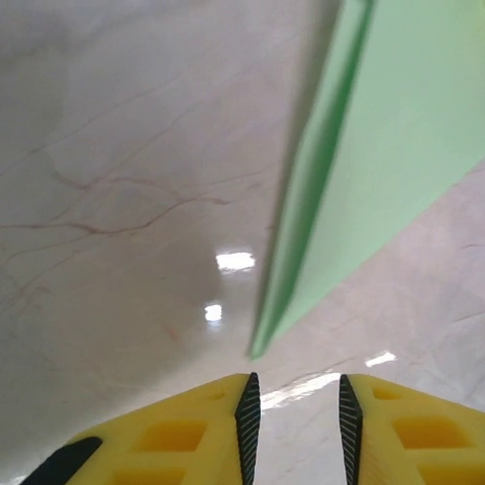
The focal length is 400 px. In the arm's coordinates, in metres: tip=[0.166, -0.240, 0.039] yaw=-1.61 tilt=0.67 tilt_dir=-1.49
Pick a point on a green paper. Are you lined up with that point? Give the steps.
Green paper: at (425, 86)
Where the gripper would land if it went straight down: (242, 343)
Error right in the image ≈ 0.068 m
Error up in the image ≈ 0.067 m
Image right, in the arm's axes = (cos(yaw), sin(yaw)) = (cos(-1.61), sin(-1.61)) = (-0.039, -0.999)
Image up, in the arm's axes = (-sin(yaw), cos(yaw)) = (0.999, -0.039)
Move = error right × image right + error up × image up = 0.068 × (-0.039, -0.999) + 0.067 × (0.999, -0.039) = (0.064, -0.071) m
Target = tip + move = (0.166, -0.240) + (0.064, -0.071) = (0.230, -0.311) m
Length of the move = √(0.064² + (-0.071)²) = 0.096 m
Lined up (within 0.02 m)? 0.096 ≥ 0.02, so no
